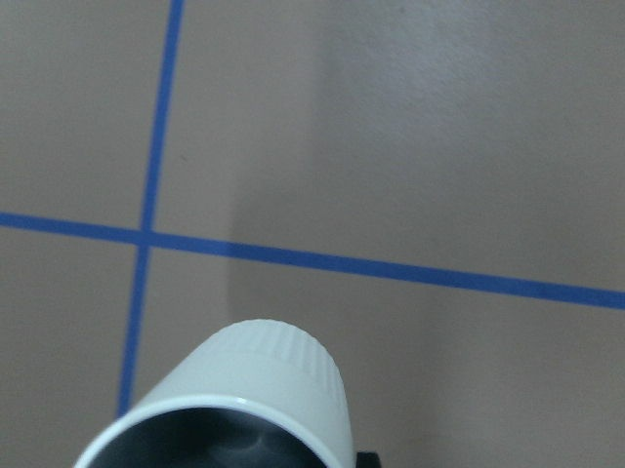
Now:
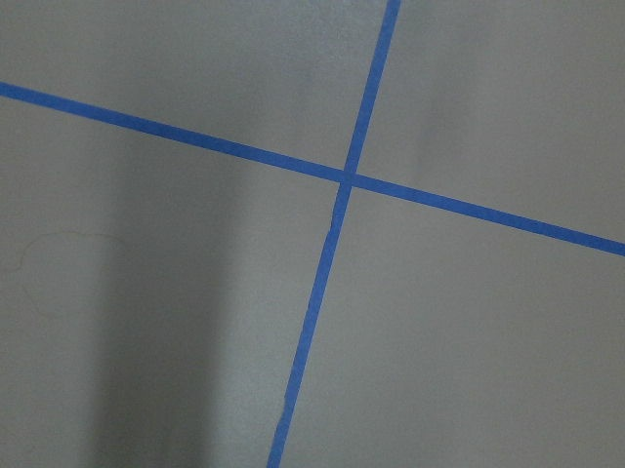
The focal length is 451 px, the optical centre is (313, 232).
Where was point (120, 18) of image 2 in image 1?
[479, 158]
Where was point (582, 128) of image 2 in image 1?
out of view
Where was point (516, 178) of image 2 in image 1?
out of view
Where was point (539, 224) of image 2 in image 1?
out of view
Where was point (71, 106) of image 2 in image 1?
[431, 273]
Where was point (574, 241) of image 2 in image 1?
out of view
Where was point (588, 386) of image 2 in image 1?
out of view
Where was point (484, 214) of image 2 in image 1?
out of view
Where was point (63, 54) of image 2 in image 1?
[414, 211]
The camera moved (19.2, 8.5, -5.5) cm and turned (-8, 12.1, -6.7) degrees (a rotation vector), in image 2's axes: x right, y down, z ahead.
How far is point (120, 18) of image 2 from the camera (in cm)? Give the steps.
Same point in image 1: (479, 158)
Lens distortion: small
Corrected for the turn = (479, 158) rotated by (8, -12.1, 6.7) degrees = (391, 112)
Parallax in x = 391 - 120 = 271 px
Pixels from centre = 391 - 313 = 78 px
Depth = (focal length × move right - pixels from centre × move ahead) / parallax = (451 × 19.2 - 78 × (-5.5)) / 271 = (8659.2 - (-429)) / 271 = 9088.2 / 271 = 33.5 cm
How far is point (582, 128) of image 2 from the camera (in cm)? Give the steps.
Same point in image 1: out of view, so can't triangulate
Depth ≈ 35.7 cm
